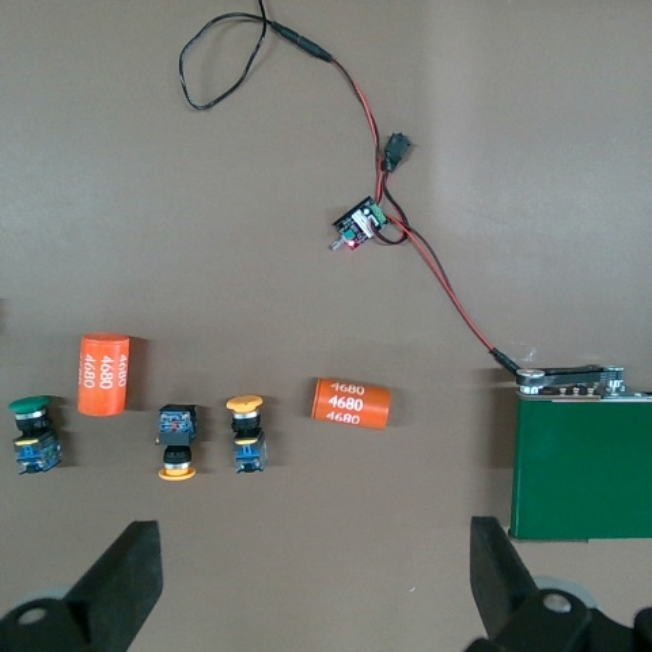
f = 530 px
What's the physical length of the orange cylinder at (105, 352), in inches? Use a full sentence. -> The longest side of the orange cylinder at (105, 352) is approximately 3.3 inches.
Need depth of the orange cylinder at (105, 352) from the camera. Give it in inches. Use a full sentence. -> The orange cylinder at (105, 352) has a depth from the camera of 21.2 inches.
